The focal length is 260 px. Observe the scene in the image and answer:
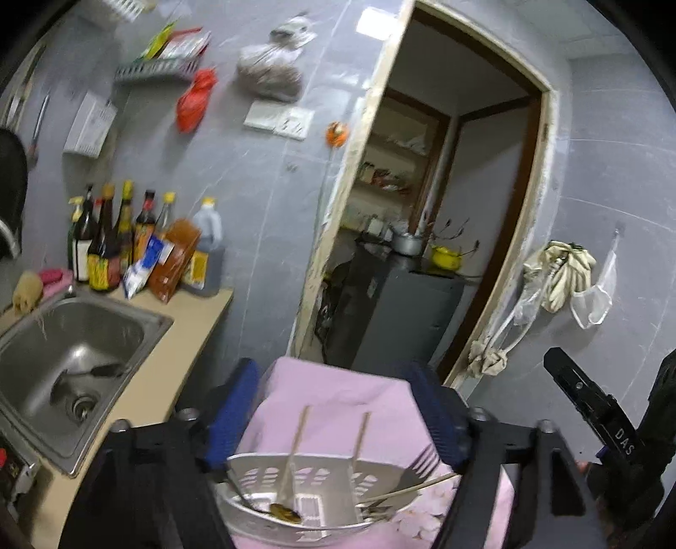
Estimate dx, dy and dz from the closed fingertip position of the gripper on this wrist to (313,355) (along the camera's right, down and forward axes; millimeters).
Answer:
(-151, 412, 1723)

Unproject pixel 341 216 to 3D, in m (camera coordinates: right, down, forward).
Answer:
(0.021, -0.221, 0.721)

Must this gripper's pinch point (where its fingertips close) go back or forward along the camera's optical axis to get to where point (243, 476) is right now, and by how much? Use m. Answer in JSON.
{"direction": "forward", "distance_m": 0.068}

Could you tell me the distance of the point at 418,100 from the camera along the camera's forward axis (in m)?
1.573

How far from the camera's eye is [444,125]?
1659 millimetres

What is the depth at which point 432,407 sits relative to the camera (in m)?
0.088

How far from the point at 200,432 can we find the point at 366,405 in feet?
1.445

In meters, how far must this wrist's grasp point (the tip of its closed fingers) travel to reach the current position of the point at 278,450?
0.281

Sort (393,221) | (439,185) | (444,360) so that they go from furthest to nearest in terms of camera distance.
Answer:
(393,221), (439,185), (444,360)

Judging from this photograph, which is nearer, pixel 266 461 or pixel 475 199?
pixel 266 461

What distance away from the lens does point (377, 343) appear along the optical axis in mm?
1320

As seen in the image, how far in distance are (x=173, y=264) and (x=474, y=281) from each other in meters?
1.348

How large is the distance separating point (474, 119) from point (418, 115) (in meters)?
0.498

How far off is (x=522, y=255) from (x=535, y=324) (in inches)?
10.82

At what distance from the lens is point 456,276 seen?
132.8 cm

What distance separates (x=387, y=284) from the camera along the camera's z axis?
3.893 feet

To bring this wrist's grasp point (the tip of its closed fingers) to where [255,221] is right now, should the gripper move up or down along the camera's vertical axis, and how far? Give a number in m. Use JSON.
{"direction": "up", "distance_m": 0.232}

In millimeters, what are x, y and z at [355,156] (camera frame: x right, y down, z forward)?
(60, -381, 646)

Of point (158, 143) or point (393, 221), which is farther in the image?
point (393, 221)

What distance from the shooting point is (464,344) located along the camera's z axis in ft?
3.295

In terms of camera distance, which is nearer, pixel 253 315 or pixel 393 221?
pixel 253 315

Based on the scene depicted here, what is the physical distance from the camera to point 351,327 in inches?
57.86

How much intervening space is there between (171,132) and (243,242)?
415mm

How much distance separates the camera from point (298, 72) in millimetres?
463

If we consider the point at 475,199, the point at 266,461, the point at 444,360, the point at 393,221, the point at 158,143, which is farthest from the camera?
the point at 393,221

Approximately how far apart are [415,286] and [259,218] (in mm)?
830

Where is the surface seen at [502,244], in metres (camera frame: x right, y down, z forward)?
(0.688, -0.204, 0.891)
